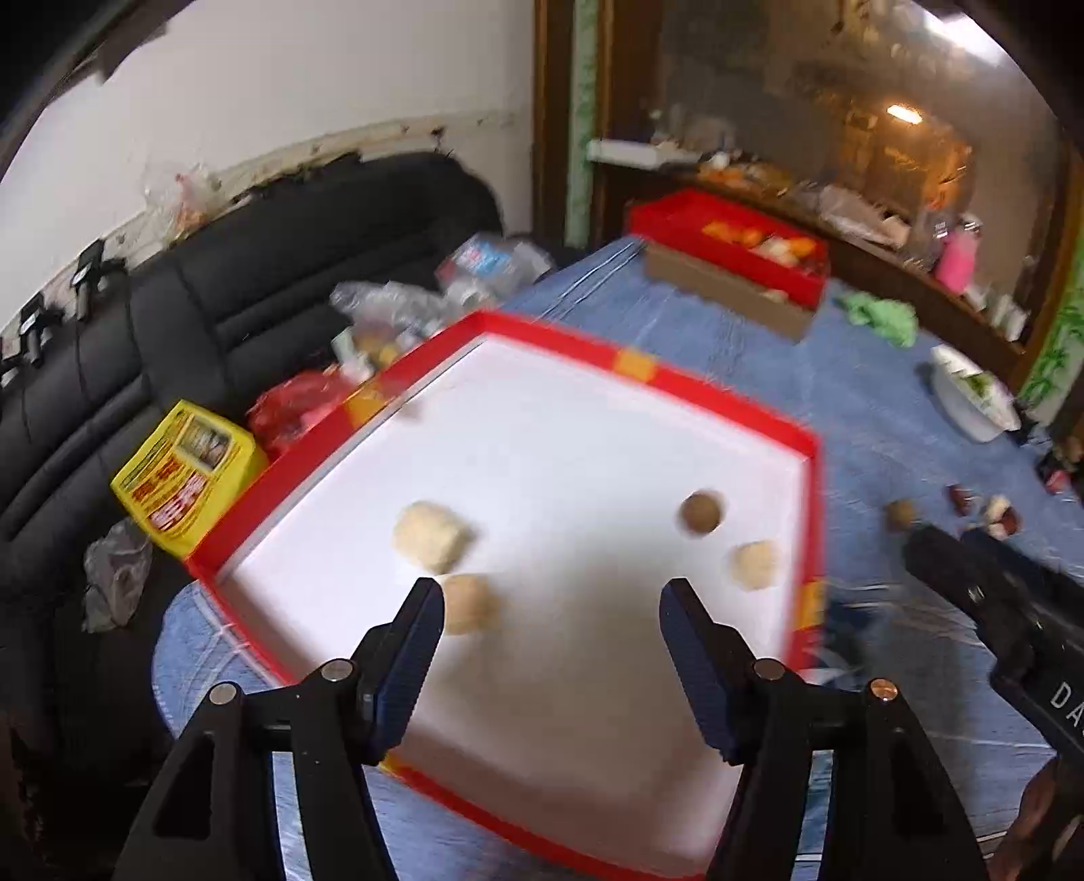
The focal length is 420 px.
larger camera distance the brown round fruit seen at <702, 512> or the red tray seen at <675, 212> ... The red tray
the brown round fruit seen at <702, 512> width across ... 2.4 centimetres
